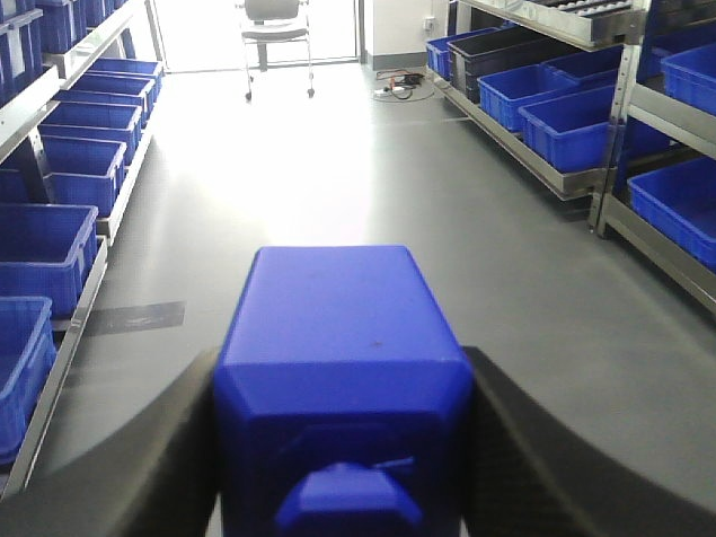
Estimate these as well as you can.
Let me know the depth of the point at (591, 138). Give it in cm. 203.6 cm
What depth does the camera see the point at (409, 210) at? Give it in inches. 93.5 in
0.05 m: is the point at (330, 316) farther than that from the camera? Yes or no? yes
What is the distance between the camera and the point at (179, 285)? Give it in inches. 76.4 in
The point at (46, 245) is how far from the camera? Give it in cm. 167.0 cm
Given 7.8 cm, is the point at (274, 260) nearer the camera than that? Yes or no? no
